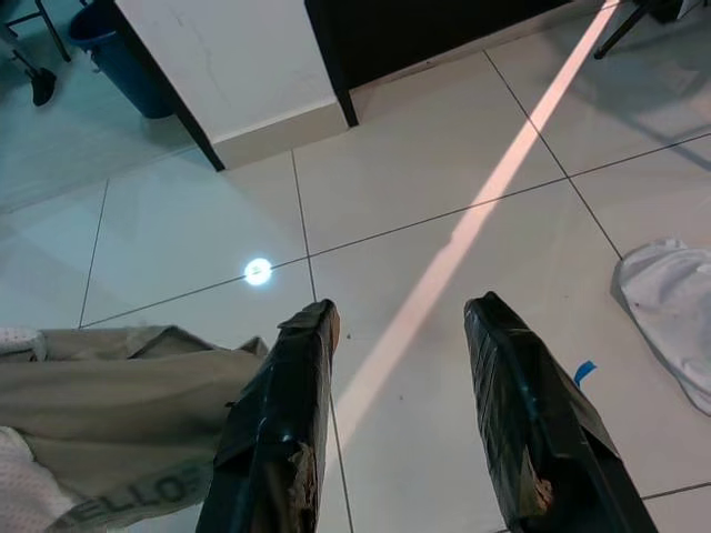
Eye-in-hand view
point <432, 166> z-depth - 1.013 meters
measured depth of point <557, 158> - 0.952 meters
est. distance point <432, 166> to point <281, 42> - 0.410 meters
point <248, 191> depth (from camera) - 1.103 meters
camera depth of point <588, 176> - 0.914 meters
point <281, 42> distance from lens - 0.926 meters
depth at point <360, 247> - 0.950 meters
